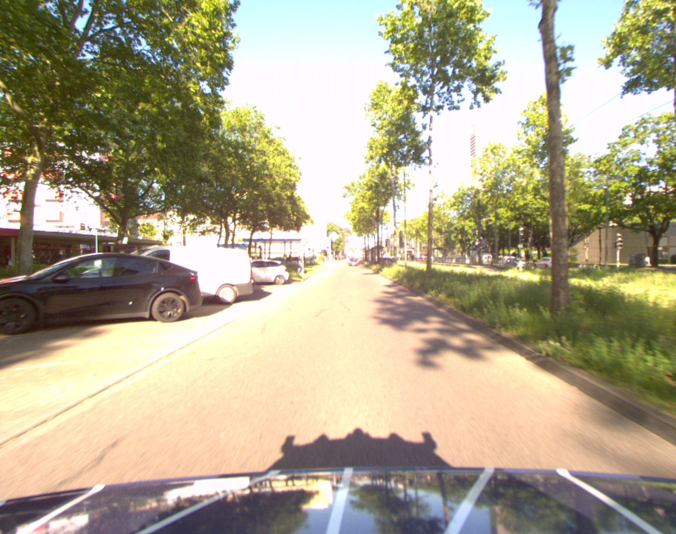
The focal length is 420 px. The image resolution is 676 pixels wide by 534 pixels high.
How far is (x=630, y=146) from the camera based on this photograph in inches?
1495

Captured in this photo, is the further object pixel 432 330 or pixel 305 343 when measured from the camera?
pixel 432 330

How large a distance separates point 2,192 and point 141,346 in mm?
28602

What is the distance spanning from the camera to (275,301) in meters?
16.1

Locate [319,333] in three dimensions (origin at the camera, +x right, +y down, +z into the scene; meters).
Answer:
(-0.38, 1.46, 9.25)

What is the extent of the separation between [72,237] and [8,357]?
44.2 m

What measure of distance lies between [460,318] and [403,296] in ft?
21.7

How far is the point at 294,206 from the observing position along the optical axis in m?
50.4

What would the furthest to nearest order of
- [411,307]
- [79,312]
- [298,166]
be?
[298,166] > [411,307] > [79,312]

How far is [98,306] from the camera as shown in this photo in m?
9.00

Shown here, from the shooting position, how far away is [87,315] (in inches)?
351

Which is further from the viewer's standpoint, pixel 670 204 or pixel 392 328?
pixel 670 204

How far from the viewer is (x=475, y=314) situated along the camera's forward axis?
9.29 m

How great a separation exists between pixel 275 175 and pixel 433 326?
3903 centimetres

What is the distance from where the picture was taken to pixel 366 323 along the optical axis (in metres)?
10.4

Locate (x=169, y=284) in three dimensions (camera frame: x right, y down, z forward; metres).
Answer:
(-3.94, 0.41, 9.93)

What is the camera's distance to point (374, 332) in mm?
9045

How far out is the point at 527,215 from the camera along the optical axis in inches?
2656

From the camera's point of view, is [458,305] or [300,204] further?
[300,204]

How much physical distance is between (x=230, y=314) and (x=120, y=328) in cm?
317

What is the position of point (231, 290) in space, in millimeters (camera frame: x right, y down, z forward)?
(-3468, 764, 13771)

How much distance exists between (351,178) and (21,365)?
52217mm

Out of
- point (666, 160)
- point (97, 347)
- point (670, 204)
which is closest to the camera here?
point (97, 347)
